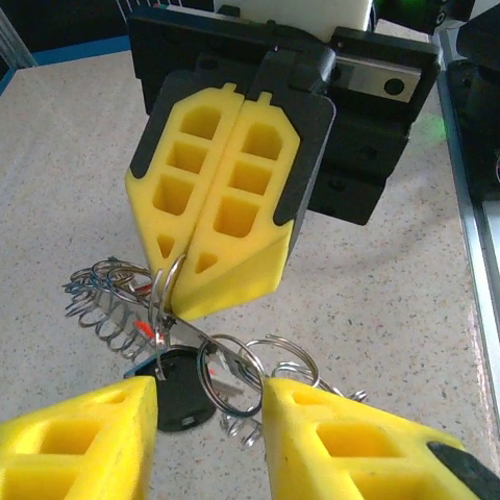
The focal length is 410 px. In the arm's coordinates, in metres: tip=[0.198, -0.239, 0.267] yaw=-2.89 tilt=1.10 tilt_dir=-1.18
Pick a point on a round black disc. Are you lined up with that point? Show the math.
Round black disc: pixel (179, 394)
Spot straight below the gripper: (302, 491)
Gap right in the picture ≈ -0.014 m
Gap up in the picture ≈ 0.007 m
Picture right, in the arm's axes = (cos(yaw), sin(yaw)) = (cos(-2.89), sin(-2.89)) = (-0.969, -0.249)
Picture up, in the arm's axes = (-sin(yaw), cos(yaw)) = (0.249, -0.969)
Move = gap right × picture right + gap up × picture up = -0.014 × (-0.969, -0.249) + 0.007 × (0.249, -0.969) = (0.015, -0.003) m
Goal = tip + move = (0.198, -0.239) + (0.015, -0.003) = (0.213, -0.242) m
Distance to move = √(0.015² + (-0.003)²) = 0.015 m
Lined up (within 0.02 m)? 0.015 < 0.02, so yes
